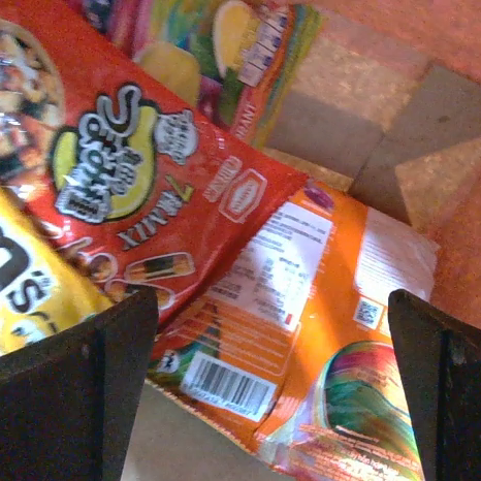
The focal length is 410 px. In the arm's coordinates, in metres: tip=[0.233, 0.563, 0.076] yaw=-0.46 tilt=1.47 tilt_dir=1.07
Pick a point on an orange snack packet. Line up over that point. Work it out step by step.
Orange snack packet: at (281, 356)
Where the gripper would land: (252, 319)
Offset right in the picture ≈ 0.013 m
Offset up in the picture ≈ -0.013 m
Picture right, in the arm's axes = (cos(yaw), sin(yaw)) = (cos(-0.46), sin(-0.46)) = (0.896, -0.444)
Picture up, in the arm's axes = (-sin(yaw), cos(yaw)) = (0.444, 0.896)
Move = offset right × picture right + offset up × picture up = 0.013 × (0.896, -0.444) + (-0.013) × (0.444, 0.896) = (0.006, -0.017) m
Goal = tip + move = (0.233, 0.563) + (0.006, -0.017) = (0.239, 0.546) m
Length of the move = √(0.006² + (-0.017)²) = 0.018 m
Already lined up (within 0.02 m)? 0.018 < 0.02, so yes
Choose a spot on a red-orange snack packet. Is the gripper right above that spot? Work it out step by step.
Red-orange snack packet: at (146, 195)
Where the gripper would land: (252, 319)
Offset right in the picture ≈ -0.052 m
Offset up in the picture ≈ 0.039 m
Picture right, in the arm's axes = (cos(yaw), sin(yaw)) = (cos(-0.46), sin(-0.46)) = (0.896, -0.444)
Picture up, in the arm's axes = (-sin(yaw), cos(yaw)) = (0.444, 0.896)
Move = offset right × picture right + offset up × picture up = -0.052 × (0.896, -0.444) + 0.039 × (0.444, 0.896) = (-0.029, 0.058) m
Goal = tip + move = (0.233, 0.563) + (-0.029, 0.058) = (0.204, 0.621) m
Length of the move = √((-0.029)² + 0.058²) = 0.065 m
Lined up (within 0.02 m)? 0.065 ≥ 0.02, so no
